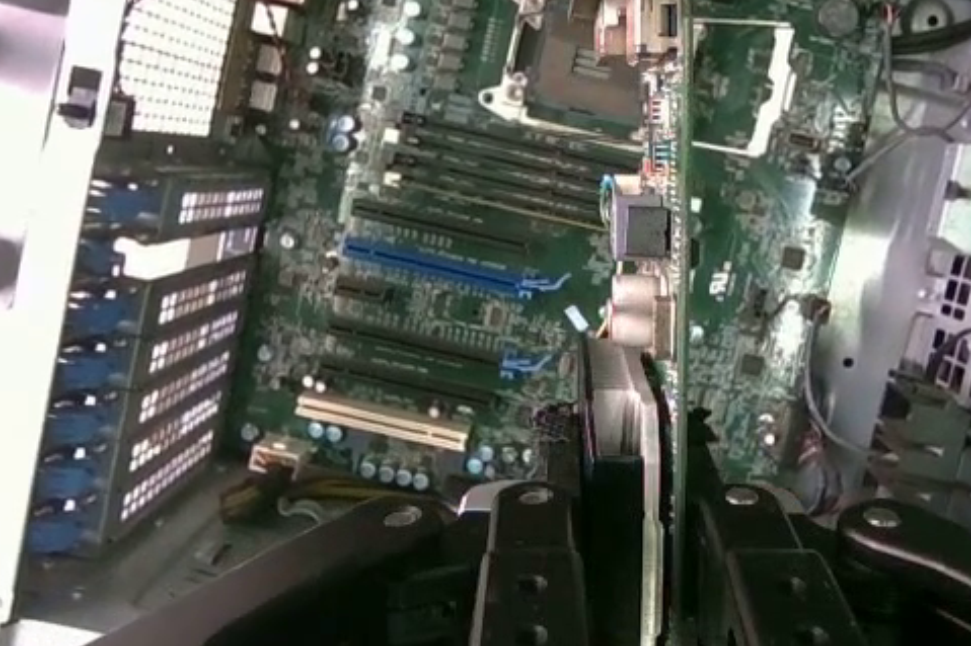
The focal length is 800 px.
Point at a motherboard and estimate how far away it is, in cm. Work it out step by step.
Location: (451, 130)
Endpoints: (259, 134), (836, 248)
Size in the image = √((836 - 259)² + (248 - 134)²) = 588 px
True size ≈ 29.6 cm
Depth = focal length · true size / size in the image = 800 · 29.6 / 588 = 40.3 cm
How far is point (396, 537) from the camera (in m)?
0.096
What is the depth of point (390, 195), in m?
0.401
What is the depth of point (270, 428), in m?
0.407
